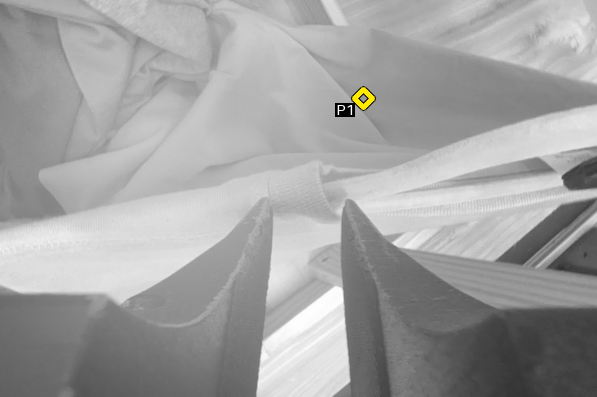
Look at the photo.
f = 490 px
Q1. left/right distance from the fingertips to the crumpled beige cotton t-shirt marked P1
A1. Around 1.7 inches to the right.

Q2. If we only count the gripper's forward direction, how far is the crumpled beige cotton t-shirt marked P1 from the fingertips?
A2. 8.0 inches in the pointing direction.

